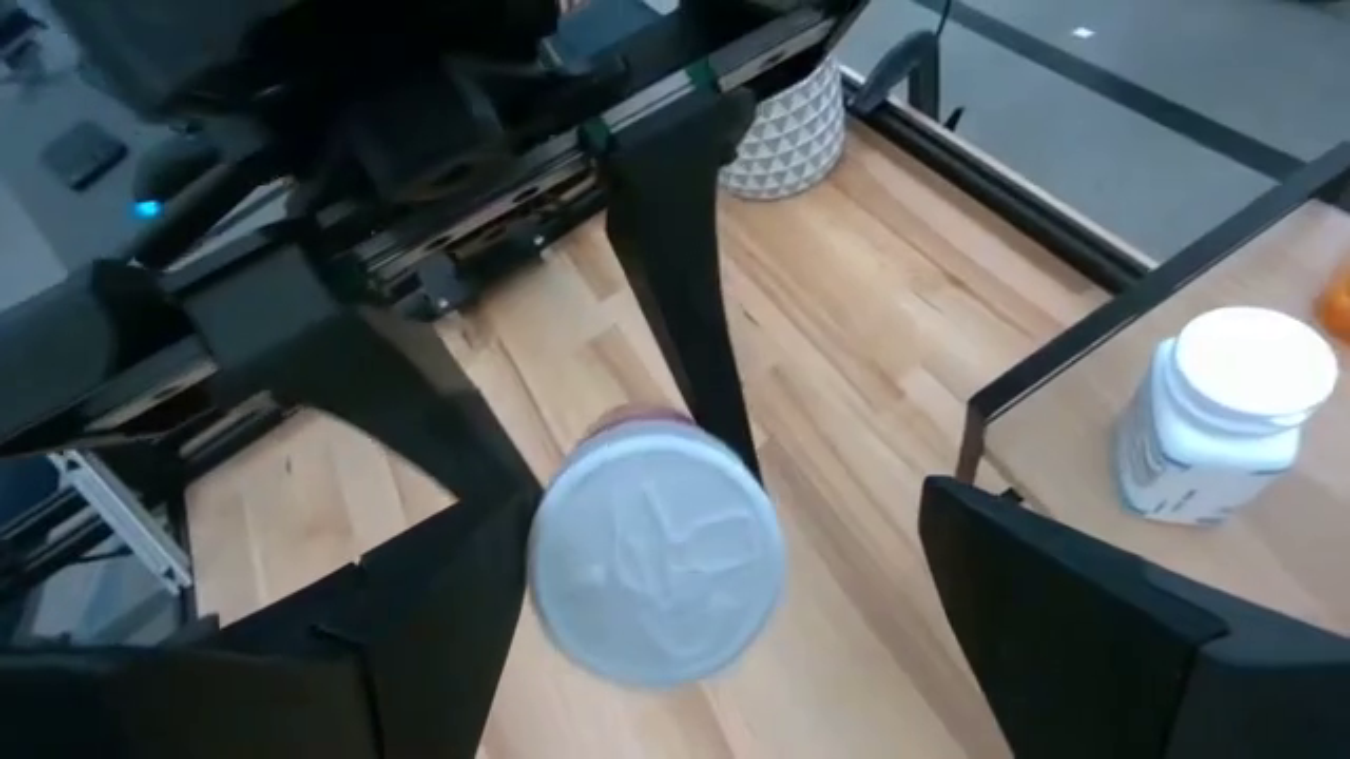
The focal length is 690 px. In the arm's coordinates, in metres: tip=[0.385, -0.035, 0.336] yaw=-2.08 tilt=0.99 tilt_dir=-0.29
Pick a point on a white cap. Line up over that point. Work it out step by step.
White cap: pixel (659, 561)
Spot straight below the gripper: (735, 500)
Error right in the image: about -0.010 m
Error up in the image: about -0.011 m
Image right, in the arm's axes = (cos(yaw), sin(yaw)) = (cos(-2.08), sin(-2.08)) = (-0.487, -0.873)
Image up, in the arm's axes = (-sin(yaw), cos(yaw)) = (0.873, -0.487)
Move = error right * image right + error up * image up = -0.010 * (-0.487, -0.873) + (-0.011) * (0.873, -0.487) = (-0.005, 0.014) m
Target = tip + move = (0.385, -0.035) + (-0.005, 0.014) = (0.380, -0.021) m
Length of the move = sqrt((-0.005)^2 + 0.014^2) = 0.015 m
Lined up to begin with (within 0.02 m)? 0.015 < 0.02, so yes
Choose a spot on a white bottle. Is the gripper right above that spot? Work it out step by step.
White bottle: pixel (1239, 380)
Spot straight below the gripper: (735, 500)
Error right in the image: about 0.135 m
Error up in the image: about 0.073 m
Image right, in the arm's axes = (cos(yaw), sin(yaw)) = (cos(-2.08), sin(-2.08)) = (-0.487, -0.873)
Image up, in the arm's axes = (-sin(yaw), cos(yaw)) = (0.873, -0.487)
Move = error right * image right + error up * image up = 0.135 * (-0.487, -0.873) + 0.073 * (0.873, -0.487) = (-0.002, -0.153) m
Target = tip + move = (0.385, -0.035) + (-0.002, -0.153) = (0.383, -0.188) m
Length of the move = sqrt((-0.002)^2 + (-0.153)^2) = 0.153 m
Lined up (within 0.02 m)? 0.153 >= 0.02, so no
